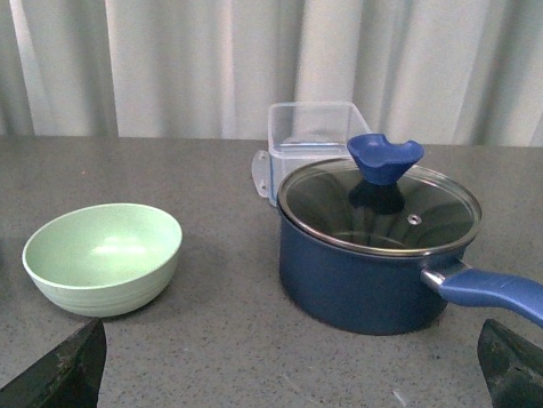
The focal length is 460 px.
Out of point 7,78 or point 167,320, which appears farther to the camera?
point 7,78

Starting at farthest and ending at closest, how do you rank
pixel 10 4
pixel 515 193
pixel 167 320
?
pixel 10 4 → pixel 515 193 → pixel 167 320

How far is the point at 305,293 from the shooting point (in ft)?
1.262

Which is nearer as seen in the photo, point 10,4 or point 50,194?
point 50,194

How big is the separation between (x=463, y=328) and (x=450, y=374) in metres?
0.057

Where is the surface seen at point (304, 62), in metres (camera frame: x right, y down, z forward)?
(0.050, -0.221, 0.727)

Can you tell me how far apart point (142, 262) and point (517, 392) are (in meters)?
0.396

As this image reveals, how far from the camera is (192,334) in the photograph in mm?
368

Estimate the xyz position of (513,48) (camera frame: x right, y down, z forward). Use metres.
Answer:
(0.385, -0.246, 0.754)

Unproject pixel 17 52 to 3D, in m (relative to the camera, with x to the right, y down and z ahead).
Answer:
(-0.411, -0.246, 0.721)

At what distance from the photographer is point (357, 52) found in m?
0.721

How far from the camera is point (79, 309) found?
350 mm

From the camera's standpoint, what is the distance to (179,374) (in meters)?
0.331

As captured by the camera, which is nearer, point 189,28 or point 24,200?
point 24,200

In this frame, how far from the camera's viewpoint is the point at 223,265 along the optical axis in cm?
45.5

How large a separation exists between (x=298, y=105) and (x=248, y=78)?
0.302ft

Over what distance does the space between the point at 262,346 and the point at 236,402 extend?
0.057 meters

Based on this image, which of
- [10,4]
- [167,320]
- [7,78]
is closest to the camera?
[167,320]

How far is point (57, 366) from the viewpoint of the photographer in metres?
0.078

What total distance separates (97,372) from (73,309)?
0.954ft

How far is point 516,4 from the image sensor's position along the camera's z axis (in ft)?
2.361

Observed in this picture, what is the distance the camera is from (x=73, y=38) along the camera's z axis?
71.2cm

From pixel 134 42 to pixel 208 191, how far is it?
0.947ft
